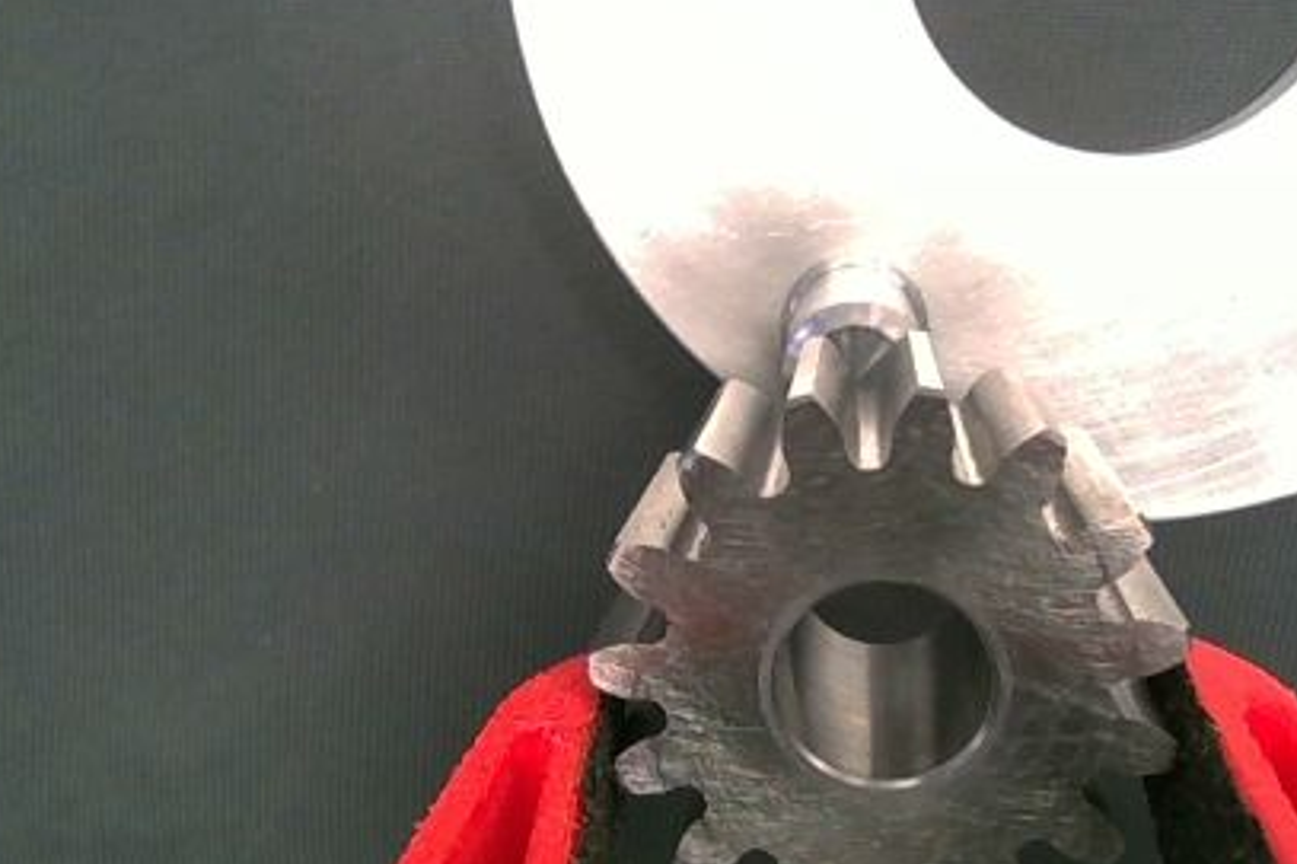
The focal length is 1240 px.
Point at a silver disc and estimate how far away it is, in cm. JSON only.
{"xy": [1266, 304], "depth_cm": 13.7}
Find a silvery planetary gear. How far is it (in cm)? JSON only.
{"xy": [820, 489], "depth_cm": 7.9}
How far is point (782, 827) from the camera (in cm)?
8.6
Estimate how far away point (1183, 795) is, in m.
0.082
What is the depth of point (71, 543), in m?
0.159
